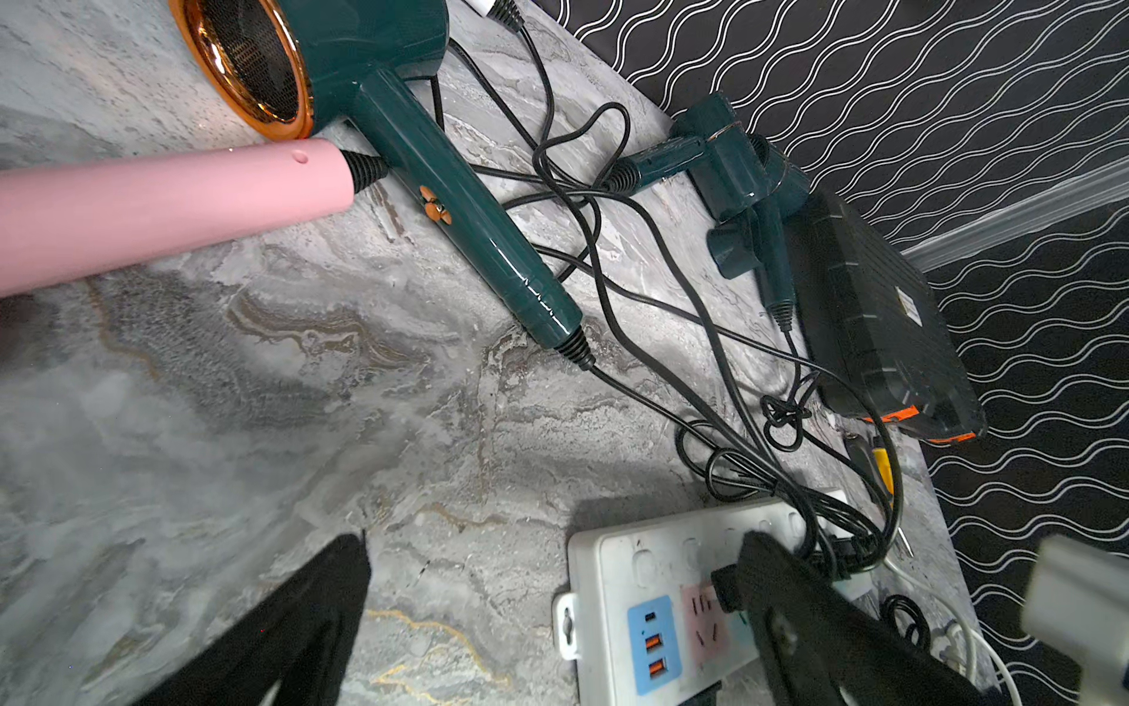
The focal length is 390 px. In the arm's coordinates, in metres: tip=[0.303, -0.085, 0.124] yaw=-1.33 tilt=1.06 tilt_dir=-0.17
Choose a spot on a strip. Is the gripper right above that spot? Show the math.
Strip: at (618, 569)
Going straight down, the gripper lands at: (412, 550)
Offset right in the image ~ 0.097 m
Offset up in the image ~ -0.009 m
Image right, in the arm's axes = (cos(yaw), sin(yaw)) = (cos(-1.33), sin(-1.33)) = (0.238, -0.971)
Image up, in the arm's axes = (-sin(yaw), cos(yaw)) = (0.971, 0.238)
Move = offset right * image right + offset up * image up = 0.097 * (0.238, -0.971) + (-0.009) * (0.971, 0.238) = (0.014, -0.096) m
Goal = tip + move = (0.303, -0.085) + (0.014, -0.096) = (0.317, -0.181) m
Length of the move = sqrt(0.014**2 + (-0.096)**2) = 0.097 m
Lined up (within 0.02 m)? 0.097 >= 0.02, so no
